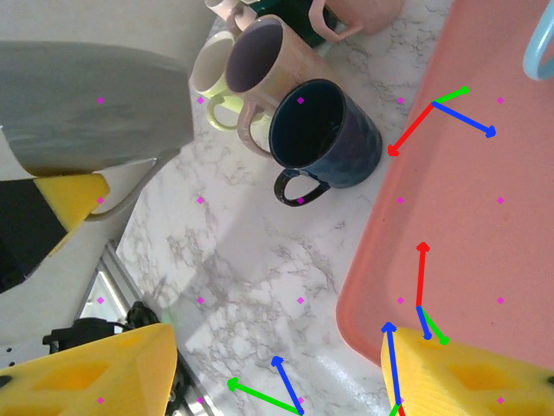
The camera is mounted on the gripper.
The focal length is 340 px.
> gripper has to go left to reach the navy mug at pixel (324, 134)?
Nope.
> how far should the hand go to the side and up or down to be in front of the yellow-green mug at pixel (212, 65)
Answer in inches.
left by 3.5, up by 2.3
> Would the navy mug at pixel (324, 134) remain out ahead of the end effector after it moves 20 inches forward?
Nope.
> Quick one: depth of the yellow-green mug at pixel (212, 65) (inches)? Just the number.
17.6
